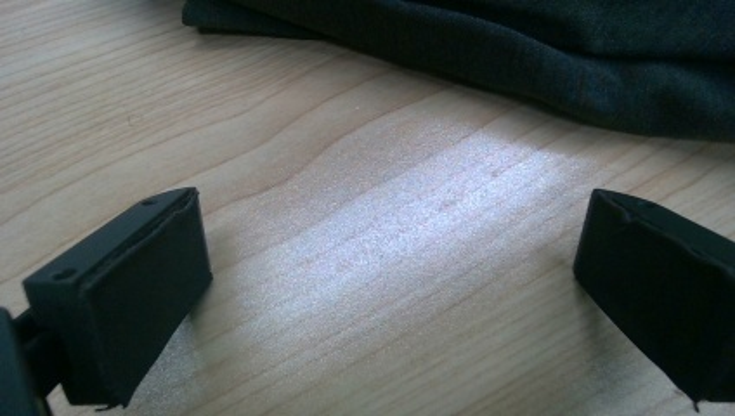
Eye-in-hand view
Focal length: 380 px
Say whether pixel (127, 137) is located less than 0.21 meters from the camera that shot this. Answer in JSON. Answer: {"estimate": true}
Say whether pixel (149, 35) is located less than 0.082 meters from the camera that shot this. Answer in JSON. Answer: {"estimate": false}
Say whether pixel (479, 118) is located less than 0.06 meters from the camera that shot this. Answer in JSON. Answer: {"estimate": false}
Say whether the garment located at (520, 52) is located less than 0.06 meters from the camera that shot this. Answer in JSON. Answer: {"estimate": false}
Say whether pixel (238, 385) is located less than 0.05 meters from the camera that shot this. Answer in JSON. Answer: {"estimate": false}
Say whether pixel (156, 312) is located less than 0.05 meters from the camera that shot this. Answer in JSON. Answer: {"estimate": false}
